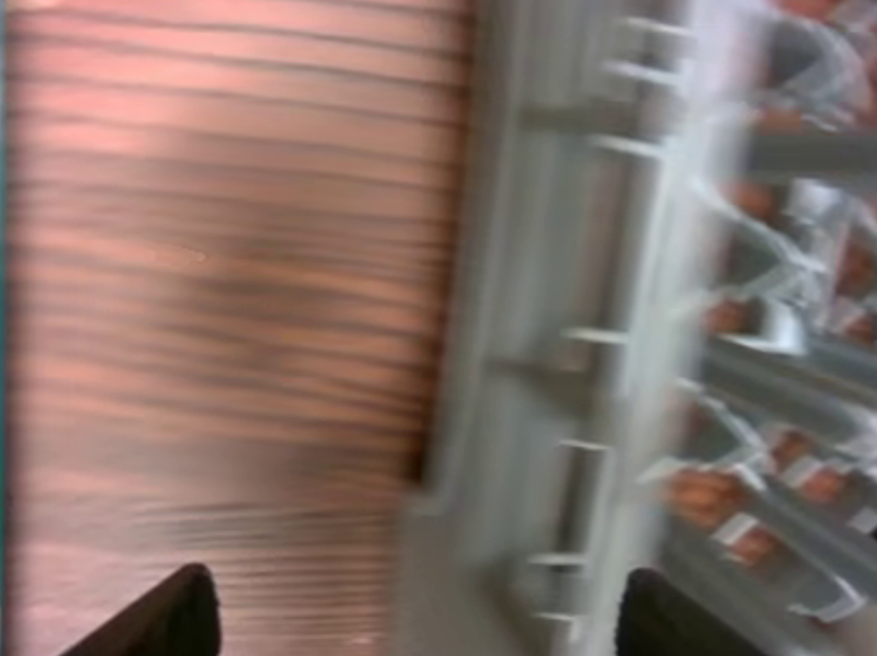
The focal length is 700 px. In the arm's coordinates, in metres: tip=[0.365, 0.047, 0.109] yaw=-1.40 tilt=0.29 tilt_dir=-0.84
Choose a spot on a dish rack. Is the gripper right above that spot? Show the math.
Dish rack: at (774, 354)
Spot straight below the gripper: (318, 364)
Gap right in the image ≈ 0.132 m
Gap up in the image ≈ 0.002 m
Image right, in the arm's axes = (cos(yaw), sin(yaw)) = (cos(-1.40), sin(-1.40)) = (0.170, -0.985)
Image up, in the arm's axes = (-sin(yaw), cos(yaw)) = (0.985, 0.170)
Move = gap right × image right + gap up × image up = 0.132 × (0.170, -0.985) + 0.002 × (0.985, 0.170) = (0.024, -0.130) m
New position = tip + move = (0.365, 0.047) + (0.024, -0.130) = (0.389, -0.083) m
Distance to move = √(0.024² + (-0.130)²) = 0.132 m
Lined up (within 0.02 m)? 0.132 ≥ 0.02, so no
